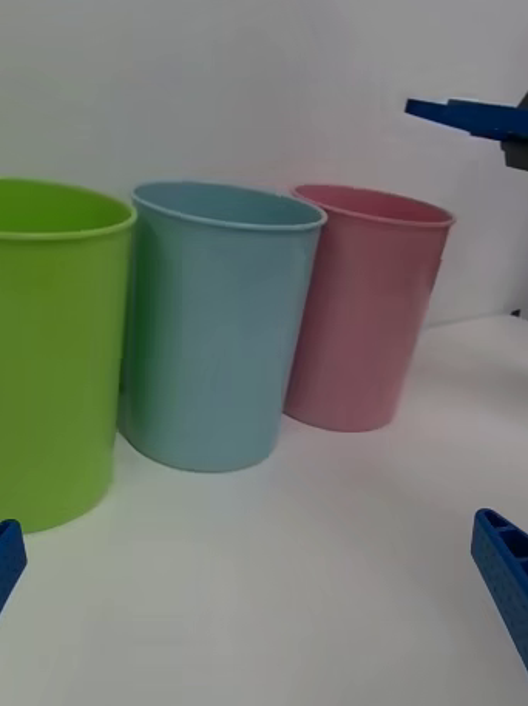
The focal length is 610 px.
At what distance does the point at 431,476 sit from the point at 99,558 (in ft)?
1.002

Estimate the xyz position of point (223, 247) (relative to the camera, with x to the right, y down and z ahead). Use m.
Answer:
(-0.029, -0.075, 0.436)

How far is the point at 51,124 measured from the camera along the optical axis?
1.648 feet

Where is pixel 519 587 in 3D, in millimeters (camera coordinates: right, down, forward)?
(52, 48, 124)

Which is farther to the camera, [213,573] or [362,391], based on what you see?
[362,391]

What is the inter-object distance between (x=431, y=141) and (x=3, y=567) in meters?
0.770

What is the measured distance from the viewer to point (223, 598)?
39.9 cm

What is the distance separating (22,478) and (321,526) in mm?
228

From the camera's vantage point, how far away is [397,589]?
16.65 inches

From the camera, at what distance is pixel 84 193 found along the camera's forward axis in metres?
0.468

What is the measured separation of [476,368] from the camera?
820mm

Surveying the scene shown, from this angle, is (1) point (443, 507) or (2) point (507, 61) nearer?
(1) point (443, 507)

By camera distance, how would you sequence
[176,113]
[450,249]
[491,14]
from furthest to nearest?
[450,249] → [491,14] → [176,113]

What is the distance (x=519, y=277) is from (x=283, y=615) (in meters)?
0.831

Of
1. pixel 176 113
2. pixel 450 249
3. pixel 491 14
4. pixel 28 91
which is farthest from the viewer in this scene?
pixel 450 249

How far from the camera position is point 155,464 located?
52.6 centimetres

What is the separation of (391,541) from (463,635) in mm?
91

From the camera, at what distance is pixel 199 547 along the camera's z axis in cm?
44.0

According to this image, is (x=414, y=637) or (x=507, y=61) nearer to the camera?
(x=414, y=637)

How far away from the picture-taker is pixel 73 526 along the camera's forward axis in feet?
1.448

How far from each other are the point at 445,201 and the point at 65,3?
1.839 ft

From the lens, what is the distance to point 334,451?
0.581 metres

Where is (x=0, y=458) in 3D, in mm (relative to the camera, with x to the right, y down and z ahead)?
(-174, 70, 397)
